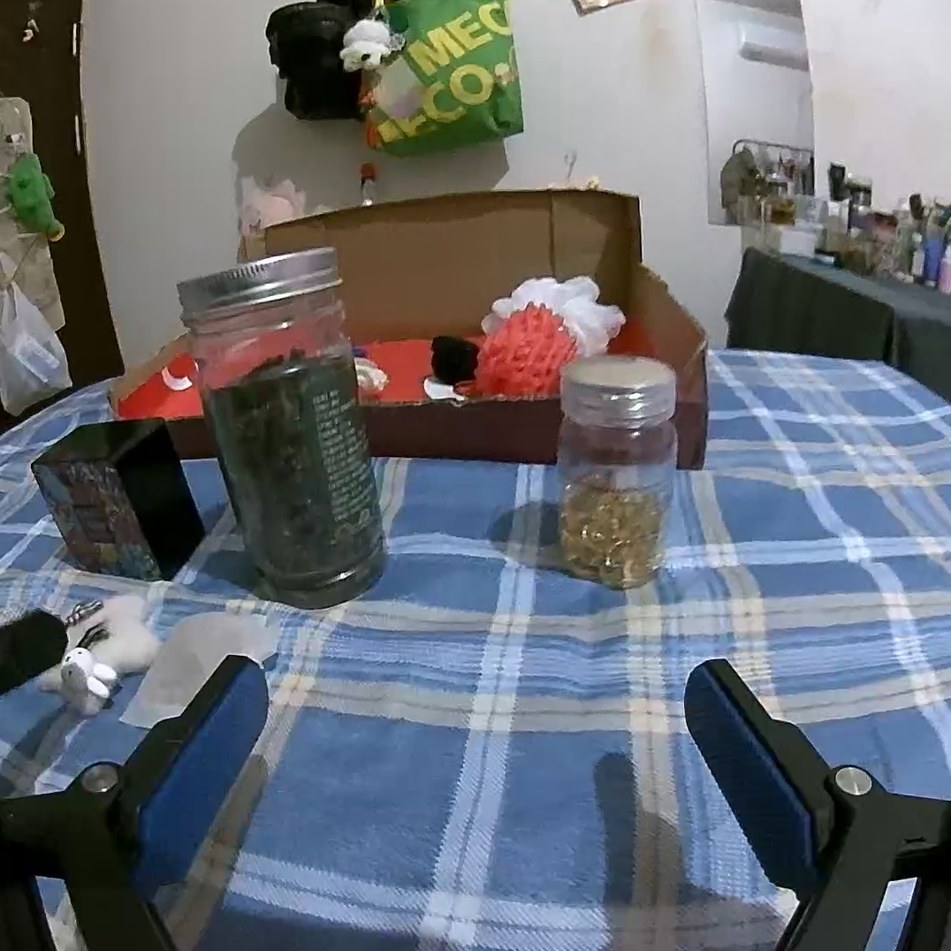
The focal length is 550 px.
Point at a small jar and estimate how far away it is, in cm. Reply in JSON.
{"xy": [617, 460], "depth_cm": 17.8}
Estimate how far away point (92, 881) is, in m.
0.044
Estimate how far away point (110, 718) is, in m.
0.155
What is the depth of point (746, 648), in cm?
16.5
